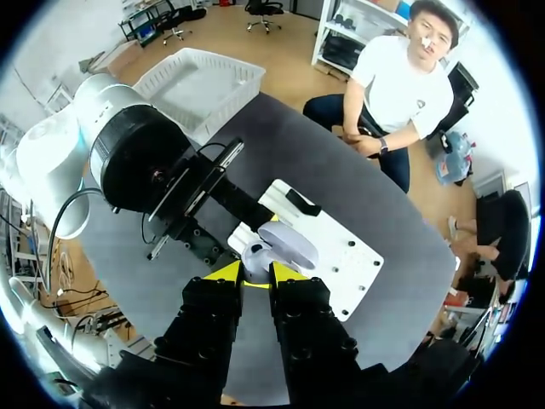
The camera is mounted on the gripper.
Which is nearer to us in this shot, point (378, 142) or point (238, 46)? point (378, 142)
Which is nearer to us in this shot, point (222, 192) or point (121, 174)? point (121, 174)
Which is nearer to us in this shot, point (324, 249) or point (246, 67)? point (324, 249)
What's the distance to point (140, 244) from the camera position in meters? Roughly is fine. Digits only. 0.32
Tell me the distance between point (238, 46) and point (140, 244). I need it in meters. Roughly is fine. Digits only. 2.37
Can you estimate how far point (378, 142) is from point (222, 192) in meters? Roughly is fine. Digits only. 0.69
